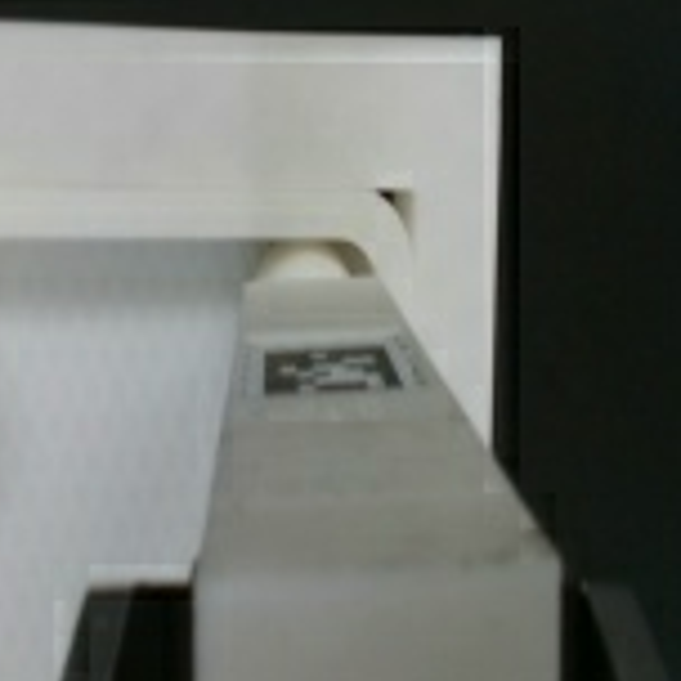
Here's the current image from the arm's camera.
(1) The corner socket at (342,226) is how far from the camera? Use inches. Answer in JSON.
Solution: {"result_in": 6.7}
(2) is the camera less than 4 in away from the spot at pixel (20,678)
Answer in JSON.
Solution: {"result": false}
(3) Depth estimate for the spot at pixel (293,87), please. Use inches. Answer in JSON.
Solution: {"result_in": 6.5}
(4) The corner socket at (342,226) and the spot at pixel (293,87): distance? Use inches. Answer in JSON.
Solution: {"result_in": 0.9}
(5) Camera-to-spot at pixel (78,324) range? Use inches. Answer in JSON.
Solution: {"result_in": 7.5}
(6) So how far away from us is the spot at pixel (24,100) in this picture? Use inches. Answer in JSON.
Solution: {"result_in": 6.3}
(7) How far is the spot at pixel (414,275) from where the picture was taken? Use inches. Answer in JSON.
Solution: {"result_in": 6.9}
